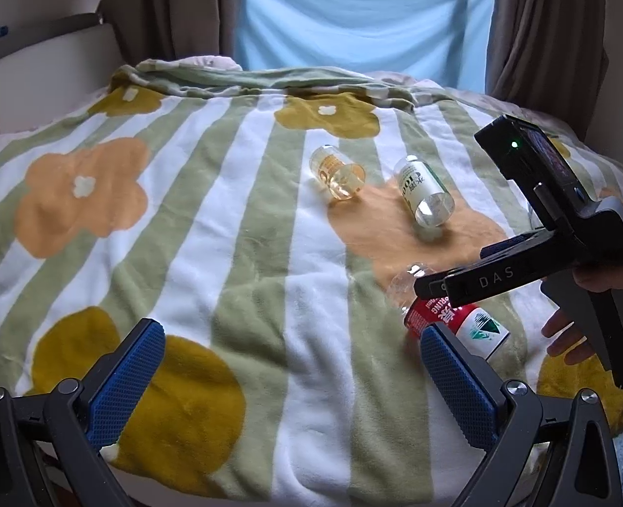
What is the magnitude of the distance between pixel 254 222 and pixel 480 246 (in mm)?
337

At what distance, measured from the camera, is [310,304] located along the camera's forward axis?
32.5 cm

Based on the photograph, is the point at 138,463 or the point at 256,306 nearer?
the point at 138,463

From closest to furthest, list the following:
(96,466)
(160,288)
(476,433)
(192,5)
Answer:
(96,466), (476,433), (160,288), (192,5)

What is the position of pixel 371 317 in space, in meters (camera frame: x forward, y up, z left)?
(0.319, -0.069, -0.064)

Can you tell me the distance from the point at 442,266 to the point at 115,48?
120.1cm

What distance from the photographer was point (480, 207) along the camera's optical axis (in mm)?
481

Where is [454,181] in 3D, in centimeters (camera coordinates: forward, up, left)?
(53.7, 13.7, -28.0)

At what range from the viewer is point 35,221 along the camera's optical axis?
33.1 cm

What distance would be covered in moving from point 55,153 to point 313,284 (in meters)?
0.59

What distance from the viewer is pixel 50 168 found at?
402mm

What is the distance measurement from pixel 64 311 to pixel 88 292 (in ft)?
0.14

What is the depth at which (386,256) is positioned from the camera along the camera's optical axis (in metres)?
0.39

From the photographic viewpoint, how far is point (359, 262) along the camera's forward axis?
37.9cm

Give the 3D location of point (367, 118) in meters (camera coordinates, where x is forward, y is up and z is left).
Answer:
(0.670, 0.317, -0.137)

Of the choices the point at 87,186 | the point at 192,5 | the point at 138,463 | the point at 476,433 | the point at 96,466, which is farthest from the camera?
the point at 192,5

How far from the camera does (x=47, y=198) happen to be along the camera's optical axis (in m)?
0.36

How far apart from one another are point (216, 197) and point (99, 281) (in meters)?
0.22

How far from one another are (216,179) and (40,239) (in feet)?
1.03

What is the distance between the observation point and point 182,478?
0.18m

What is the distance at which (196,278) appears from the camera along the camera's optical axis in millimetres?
340

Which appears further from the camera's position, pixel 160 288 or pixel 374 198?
pixel 374 198

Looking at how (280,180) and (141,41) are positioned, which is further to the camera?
(141,41)
